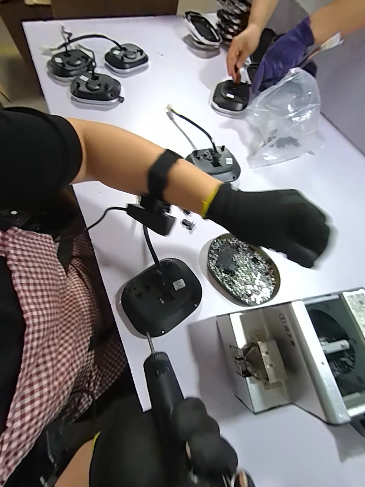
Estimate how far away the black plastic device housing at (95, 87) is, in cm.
57.8
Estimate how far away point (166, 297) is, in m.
0.335
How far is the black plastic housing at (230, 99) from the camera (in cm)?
62.2
